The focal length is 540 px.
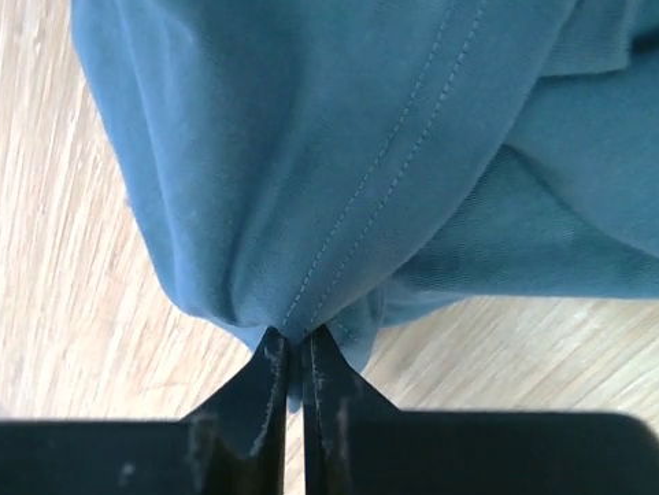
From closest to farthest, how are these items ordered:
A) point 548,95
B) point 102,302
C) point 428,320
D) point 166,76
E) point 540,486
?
point 540,486
point 548,95
point 166,76
point 428,320
point 102,302

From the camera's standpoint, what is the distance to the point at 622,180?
0.385ft

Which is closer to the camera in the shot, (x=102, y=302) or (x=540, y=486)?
(x=540, y=486)

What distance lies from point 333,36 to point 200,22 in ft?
0.115

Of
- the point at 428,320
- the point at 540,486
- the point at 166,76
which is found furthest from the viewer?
the point at 428,320

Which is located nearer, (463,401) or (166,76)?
(166,76)

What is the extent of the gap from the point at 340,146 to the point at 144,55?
0.074 metres

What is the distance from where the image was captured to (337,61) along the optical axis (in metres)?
0.133

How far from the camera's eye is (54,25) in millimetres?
250

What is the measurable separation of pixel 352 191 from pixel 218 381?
6.40 inches

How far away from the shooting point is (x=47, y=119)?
27.4 cm

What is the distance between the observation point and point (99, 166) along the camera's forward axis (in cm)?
26.2

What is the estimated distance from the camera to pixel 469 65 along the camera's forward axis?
122 mm

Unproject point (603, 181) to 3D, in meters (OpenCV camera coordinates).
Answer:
(0.060, -0.014, 0.120)

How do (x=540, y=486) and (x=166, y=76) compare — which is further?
(x=166, y=76)

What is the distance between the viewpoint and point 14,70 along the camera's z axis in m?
0.277

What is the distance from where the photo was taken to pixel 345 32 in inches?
5.13

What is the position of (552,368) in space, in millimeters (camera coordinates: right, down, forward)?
(71, 39, 173)

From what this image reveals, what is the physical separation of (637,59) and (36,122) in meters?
0.276

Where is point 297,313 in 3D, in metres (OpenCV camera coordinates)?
(-0.008, 0.017, 0.136)

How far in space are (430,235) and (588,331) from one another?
6.4 cm

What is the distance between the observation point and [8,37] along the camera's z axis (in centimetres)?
27.1

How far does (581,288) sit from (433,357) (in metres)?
0.067
